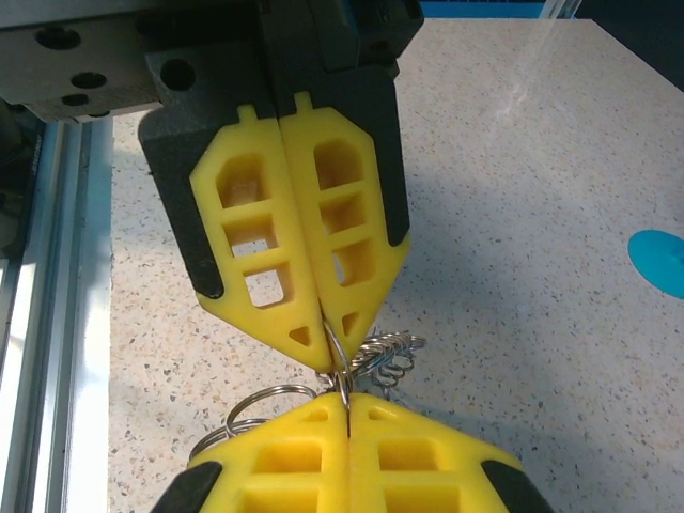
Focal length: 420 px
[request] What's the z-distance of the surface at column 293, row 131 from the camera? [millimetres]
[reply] Close to 84 mm.
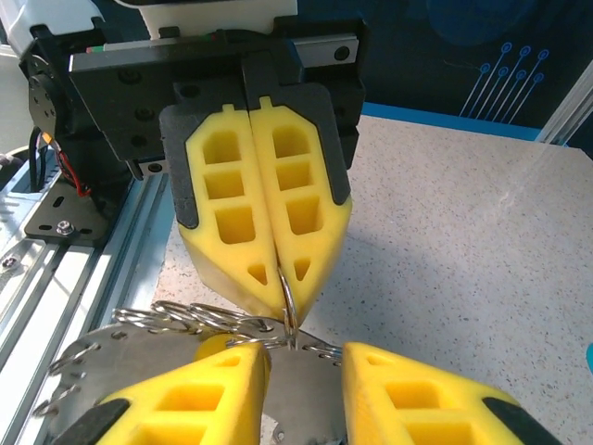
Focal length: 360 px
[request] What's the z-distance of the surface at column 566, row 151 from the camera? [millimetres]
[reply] Close to 676 mm.
